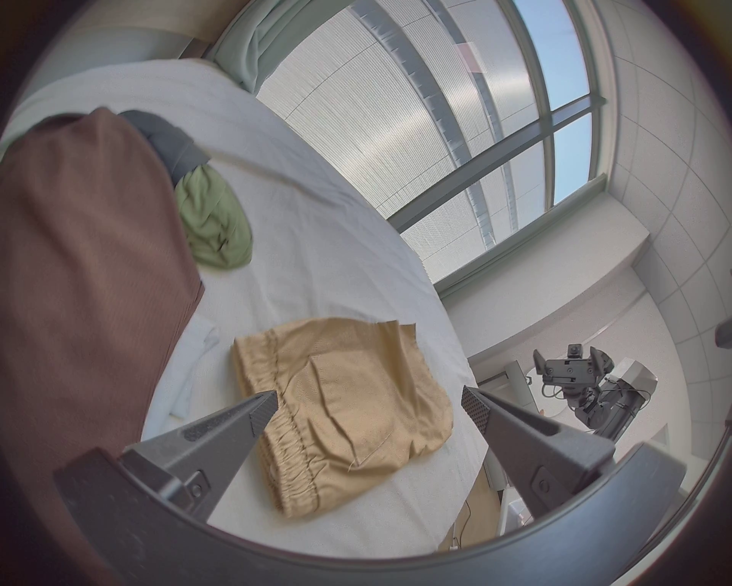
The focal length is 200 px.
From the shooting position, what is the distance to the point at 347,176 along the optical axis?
115.8cm

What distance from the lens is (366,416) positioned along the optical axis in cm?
20.6

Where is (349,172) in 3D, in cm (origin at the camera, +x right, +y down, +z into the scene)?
(-10.3, -77.1, 113.6)

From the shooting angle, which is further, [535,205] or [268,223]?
[535,205]

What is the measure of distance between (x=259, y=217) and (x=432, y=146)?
1.35 metres

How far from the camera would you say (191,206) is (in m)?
0.15

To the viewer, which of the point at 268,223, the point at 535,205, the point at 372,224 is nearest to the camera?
the point at 268,223

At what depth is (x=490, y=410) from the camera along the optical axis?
6.5 cm

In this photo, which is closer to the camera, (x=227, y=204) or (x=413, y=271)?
(x=227, y=204)

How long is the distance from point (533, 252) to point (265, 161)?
2402 millimetres

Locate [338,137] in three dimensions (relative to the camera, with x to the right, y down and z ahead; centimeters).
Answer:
(-15.4, -88.5, 93.5)

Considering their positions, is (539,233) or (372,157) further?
(539,233)

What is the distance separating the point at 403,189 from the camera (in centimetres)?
136.5

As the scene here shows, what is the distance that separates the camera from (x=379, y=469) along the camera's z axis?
0.17 m

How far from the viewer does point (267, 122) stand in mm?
530

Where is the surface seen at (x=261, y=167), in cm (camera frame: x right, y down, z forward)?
(-21.6, -26.1, 33.7)

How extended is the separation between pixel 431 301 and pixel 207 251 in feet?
3.34

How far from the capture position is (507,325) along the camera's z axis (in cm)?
169.7

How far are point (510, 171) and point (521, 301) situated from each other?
4.040 ft

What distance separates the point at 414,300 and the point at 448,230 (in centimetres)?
121.5

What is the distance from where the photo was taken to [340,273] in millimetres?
398

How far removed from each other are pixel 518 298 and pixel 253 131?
2.31 metres

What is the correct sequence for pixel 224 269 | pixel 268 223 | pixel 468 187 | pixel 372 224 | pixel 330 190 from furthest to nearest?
pixel 468 187 → pixel 372 224 → pixel 330 190 → pixel 268 223 → pixel 224 269
